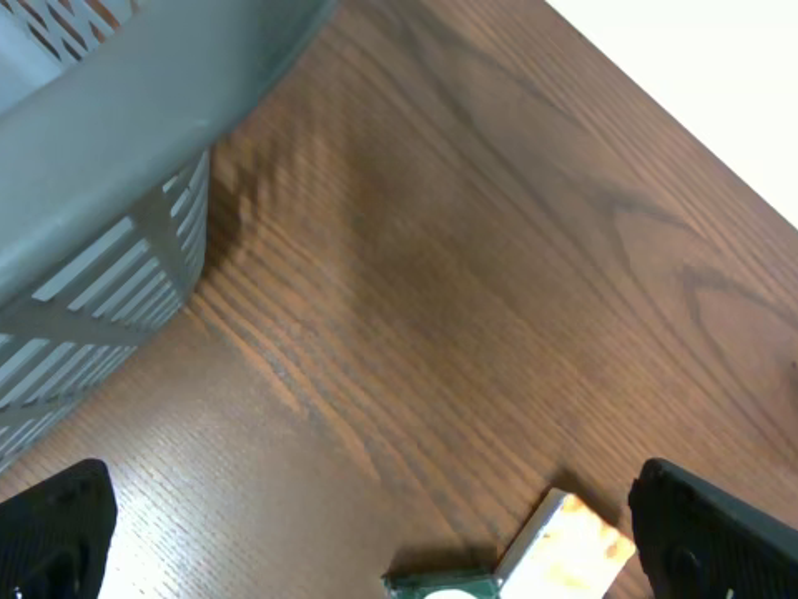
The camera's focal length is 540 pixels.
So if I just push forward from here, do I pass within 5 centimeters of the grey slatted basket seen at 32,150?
Nope.
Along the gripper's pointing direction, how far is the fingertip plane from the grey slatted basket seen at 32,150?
10 millimeters.
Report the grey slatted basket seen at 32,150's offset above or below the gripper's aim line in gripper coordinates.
57 millimeters up.
